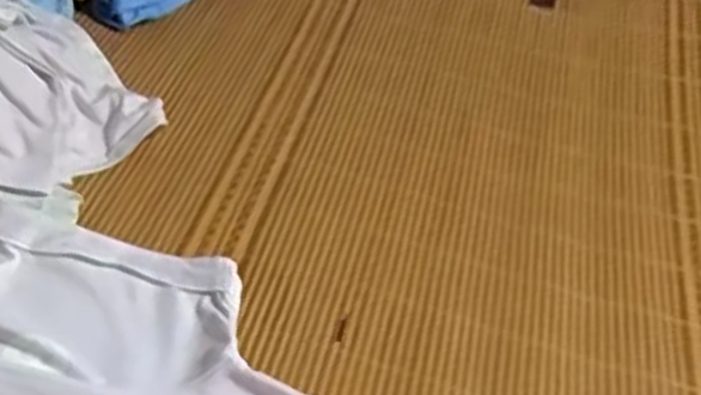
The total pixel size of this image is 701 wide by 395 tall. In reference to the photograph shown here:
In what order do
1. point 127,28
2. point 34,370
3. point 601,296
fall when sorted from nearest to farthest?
point 34,370
point 601,296
point 127,28

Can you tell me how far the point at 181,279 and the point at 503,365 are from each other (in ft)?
0.73

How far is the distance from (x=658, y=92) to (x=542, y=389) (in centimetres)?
44.3

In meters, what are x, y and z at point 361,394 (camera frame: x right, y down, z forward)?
(0.007, 0.125, 0.611)

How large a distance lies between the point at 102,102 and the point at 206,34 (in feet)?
0.64

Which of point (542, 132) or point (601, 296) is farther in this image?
point (542, 132)

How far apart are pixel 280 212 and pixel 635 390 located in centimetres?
27.4

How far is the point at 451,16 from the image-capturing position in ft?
3.48

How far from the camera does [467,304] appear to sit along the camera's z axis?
70.5 cm

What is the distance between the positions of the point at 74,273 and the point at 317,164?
0.25 meters

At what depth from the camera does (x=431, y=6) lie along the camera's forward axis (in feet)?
3.51

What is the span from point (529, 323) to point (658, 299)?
0.12 metres

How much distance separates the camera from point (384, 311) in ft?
2.22

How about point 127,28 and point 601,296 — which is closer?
point 601,296

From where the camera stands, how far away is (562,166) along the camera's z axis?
88.0 cm

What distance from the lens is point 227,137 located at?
80.7 centimetres

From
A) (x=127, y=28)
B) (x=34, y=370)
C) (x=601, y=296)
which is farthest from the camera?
(x=127, y=28)

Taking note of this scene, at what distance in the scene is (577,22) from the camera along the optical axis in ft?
3.55

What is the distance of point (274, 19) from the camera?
0.98 metres

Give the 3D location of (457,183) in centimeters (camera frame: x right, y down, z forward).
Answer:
(8.4, -1.0, 82.8)

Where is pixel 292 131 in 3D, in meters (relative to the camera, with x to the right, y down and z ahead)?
(-0.051, -0.056, 0.837)

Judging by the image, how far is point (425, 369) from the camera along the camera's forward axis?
2.111 feet
